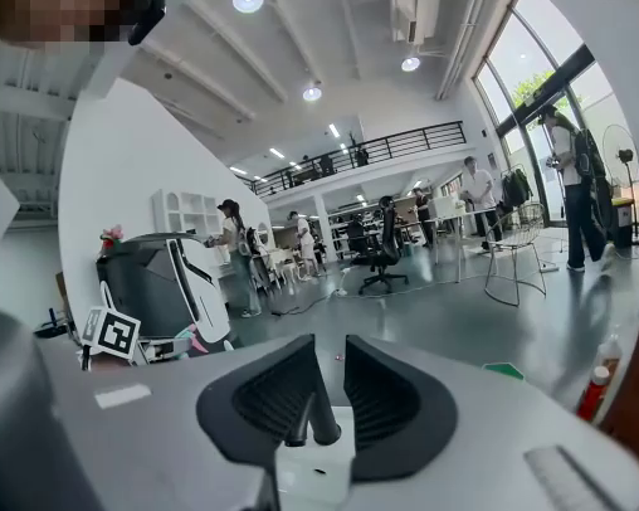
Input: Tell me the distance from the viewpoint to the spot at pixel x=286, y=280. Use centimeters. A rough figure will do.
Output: 407 centimeters
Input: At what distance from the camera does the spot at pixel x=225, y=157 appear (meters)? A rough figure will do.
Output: 6.49 meters
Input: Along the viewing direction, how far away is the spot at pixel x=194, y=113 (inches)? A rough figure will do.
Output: 175 inches
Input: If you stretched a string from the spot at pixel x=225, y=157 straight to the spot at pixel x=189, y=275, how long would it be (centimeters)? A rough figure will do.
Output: 719 centimeters
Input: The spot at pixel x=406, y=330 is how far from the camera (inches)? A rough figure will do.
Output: 49 inches
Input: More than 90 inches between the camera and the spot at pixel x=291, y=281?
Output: yes
